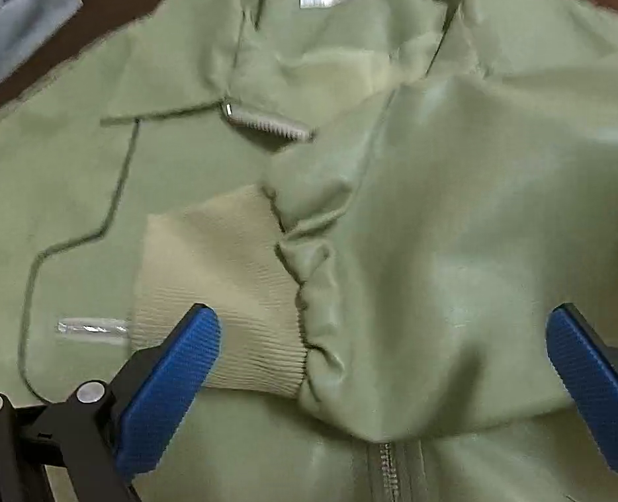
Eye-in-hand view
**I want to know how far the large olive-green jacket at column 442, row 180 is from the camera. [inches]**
5.9in or so.

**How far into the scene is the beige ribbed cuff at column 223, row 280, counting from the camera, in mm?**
The depth is 157mm.

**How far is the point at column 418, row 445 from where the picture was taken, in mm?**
About 149mm from the camera.

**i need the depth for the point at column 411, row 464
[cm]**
It's about 14.7cm away.

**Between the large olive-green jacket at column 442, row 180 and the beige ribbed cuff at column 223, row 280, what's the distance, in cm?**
It's about 9.4cm.

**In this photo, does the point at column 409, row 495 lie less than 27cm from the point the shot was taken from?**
yep

